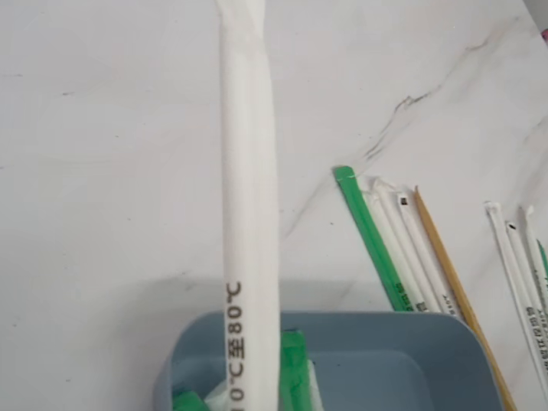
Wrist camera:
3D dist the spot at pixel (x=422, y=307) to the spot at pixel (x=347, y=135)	0.125 metres
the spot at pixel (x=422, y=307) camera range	0.325 metres
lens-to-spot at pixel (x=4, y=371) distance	0.195 metres
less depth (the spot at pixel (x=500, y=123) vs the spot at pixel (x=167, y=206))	the spot at pixel (x=167, y=206)
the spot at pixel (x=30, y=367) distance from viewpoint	0.201 metres
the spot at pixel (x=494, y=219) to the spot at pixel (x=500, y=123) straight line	0.119 metres
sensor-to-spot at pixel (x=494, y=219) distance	0.419 metres
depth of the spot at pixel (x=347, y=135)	0.375 metres
